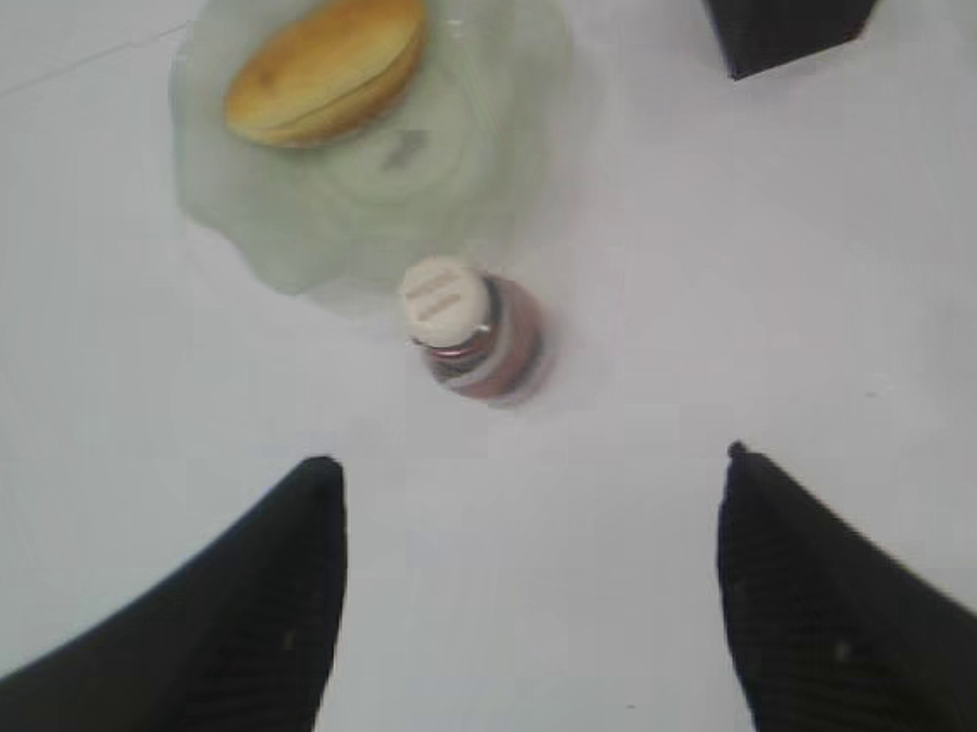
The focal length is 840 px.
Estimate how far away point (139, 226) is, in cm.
50.8
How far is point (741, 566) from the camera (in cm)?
10.9
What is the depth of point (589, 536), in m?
0.433
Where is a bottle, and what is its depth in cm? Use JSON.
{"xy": [474, 322], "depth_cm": 30.1}
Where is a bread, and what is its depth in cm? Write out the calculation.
Location: (341, 64)
Endpoints: (235, 130), (424, 13)
Span in the image = √((424 − 235)² + (130 − 13)²) = 222 px
Physical span ≈ 11.8 cm
Distance from the camera = focal length × physical span ÷ span in the image = 840 × 11.8 ÷ 222 = 44.6 cm
